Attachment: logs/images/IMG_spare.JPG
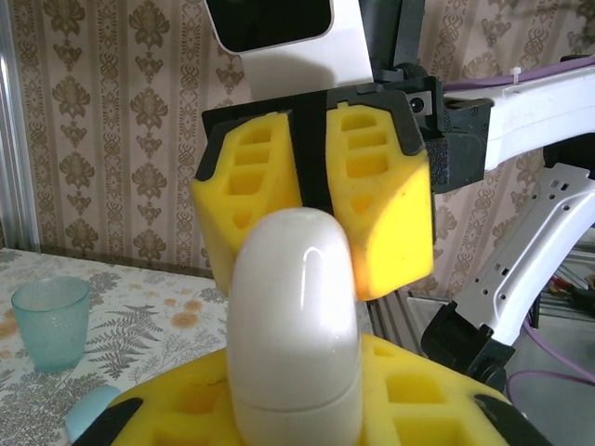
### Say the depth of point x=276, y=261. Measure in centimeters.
5.4

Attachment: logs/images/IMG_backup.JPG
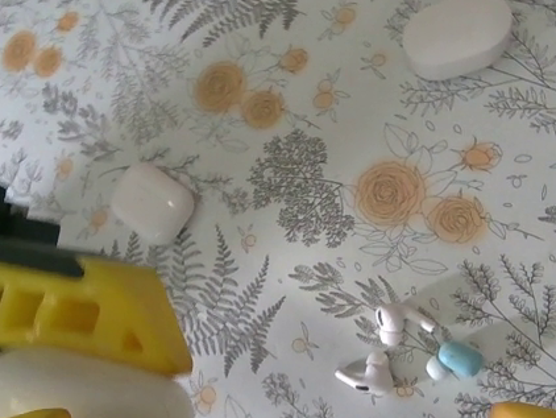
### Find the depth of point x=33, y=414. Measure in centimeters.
8.4

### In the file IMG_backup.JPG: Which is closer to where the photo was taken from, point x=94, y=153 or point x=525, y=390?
point x=525, y=390

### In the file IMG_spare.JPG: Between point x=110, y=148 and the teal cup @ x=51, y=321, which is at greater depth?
point x=110, y=148

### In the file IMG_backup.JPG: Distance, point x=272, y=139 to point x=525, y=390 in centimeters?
20.9

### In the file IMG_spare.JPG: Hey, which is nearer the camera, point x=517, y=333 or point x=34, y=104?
point x=517, y=333

